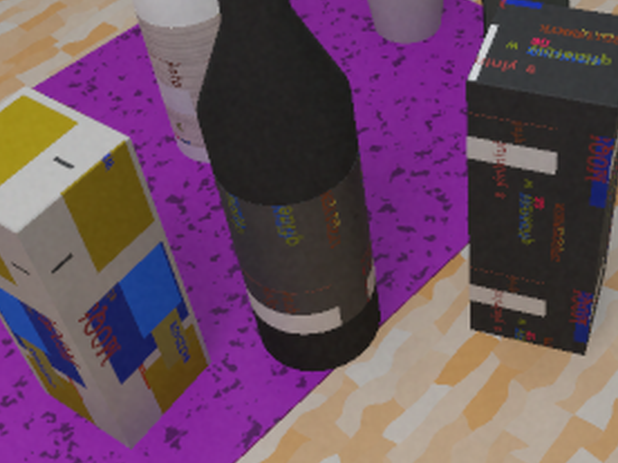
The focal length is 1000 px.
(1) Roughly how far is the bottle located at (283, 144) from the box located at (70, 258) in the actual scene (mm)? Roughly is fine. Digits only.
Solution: 112
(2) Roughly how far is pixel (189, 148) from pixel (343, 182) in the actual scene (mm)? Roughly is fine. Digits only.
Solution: 254
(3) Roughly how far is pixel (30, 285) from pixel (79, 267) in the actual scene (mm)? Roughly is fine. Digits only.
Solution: 23
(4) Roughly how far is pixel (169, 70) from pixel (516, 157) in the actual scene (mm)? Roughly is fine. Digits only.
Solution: 279
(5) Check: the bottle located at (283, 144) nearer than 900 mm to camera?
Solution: Yes
